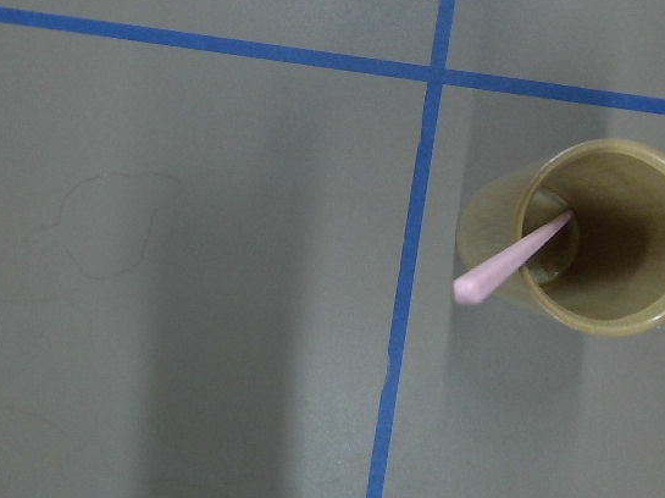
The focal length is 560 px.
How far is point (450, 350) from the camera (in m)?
0.36
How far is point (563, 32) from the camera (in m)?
0.36
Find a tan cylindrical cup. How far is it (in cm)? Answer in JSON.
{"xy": [625, 265], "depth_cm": 28.4}
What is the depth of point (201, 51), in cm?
36.7
